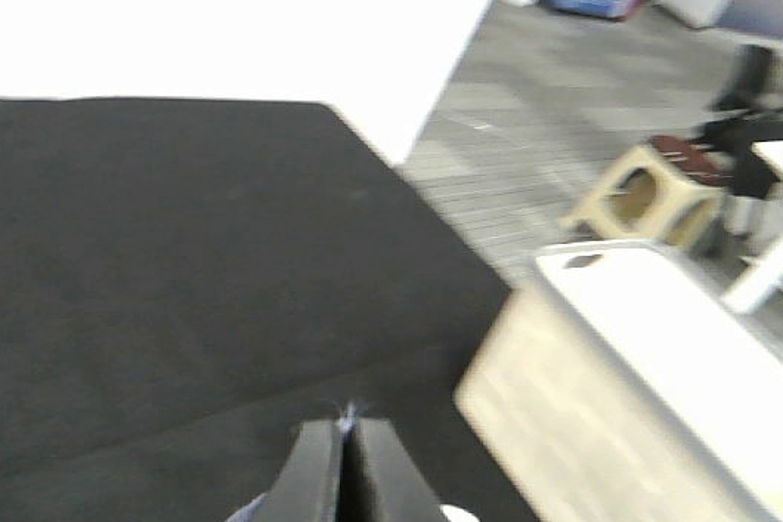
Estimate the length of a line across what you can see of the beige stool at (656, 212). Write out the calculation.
Real size: about 49.4 cm
Edges: (608, 168), (692, 245)
Apparent size = sqrt((692 - 608)^2 + (245 - 168)^2) = 114 px
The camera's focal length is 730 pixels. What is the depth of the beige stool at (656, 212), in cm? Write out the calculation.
Depth = focal length * real size / apparent size = 730 * 49.4 / 114 = 316.3 cm
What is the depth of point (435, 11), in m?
1.507
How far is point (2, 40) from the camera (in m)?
0.926
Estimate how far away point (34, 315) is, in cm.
69.7
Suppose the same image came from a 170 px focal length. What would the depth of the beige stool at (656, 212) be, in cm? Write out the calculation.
Depth = focal length * real size / apparent size = 170 * 49.4 / 114 = 73.7 cm
